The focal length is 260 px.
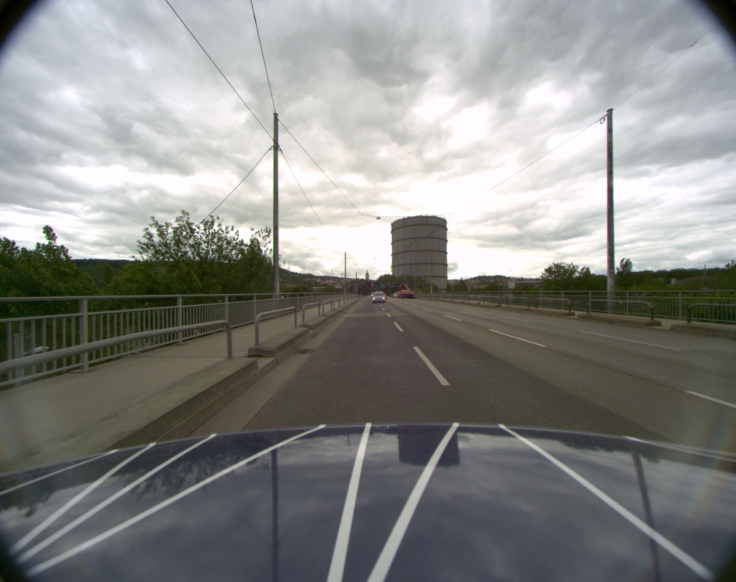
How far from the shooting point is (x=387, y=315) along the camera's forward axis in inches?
647

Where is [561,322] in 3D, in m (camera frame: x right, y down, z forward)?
(9.44, 1.39, 12.72)

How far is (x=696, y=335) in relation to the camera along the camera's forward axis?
843 centimetres

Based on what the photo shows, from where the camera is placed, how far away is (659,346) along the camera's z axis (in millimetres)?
7114

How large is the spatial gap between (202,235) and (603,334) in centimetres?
1903

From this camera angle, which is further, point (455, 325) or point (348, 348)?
point (455, 325)

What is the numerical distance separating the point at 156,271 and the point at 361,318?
11690 millimetres

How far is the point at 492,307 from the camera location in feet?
74.1

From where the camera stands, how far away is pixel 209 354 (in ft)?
21.1

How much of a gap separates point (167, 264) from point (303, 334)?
1014 centimetres

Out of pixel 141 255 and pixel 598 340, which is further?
pixel 141 255

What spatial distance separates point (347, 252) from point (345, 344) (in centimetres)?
5300

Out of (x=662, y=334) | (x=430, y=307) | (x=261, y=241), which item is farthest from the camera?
(x=430, y=307)

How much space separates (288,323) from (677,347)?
44.0ft

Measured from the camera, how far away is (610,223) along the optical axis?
15078 millimetres

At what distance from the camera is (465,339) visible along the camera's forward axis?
8142 millimetres

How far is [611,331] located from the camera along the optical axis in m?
9.78

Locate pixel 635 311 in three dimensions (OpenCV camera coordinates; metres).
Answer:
(15.79, 1.06, 15.34)

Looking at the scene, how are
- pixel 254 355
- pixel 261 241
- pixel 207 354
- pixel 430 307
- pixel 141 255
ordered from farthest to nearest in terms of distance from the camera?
pixel 430 307
pixel 261 241
pixel 141 255
pixel 207 354
pixel 254 355

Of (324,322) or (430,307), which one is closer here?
(324,322)

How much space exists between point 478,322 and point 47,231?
22.9m

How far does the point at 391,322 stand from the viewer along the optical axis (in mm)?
13048

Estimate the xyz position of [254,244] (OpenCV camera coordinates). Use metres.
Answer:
(-7.27, -3.10, 16.32)
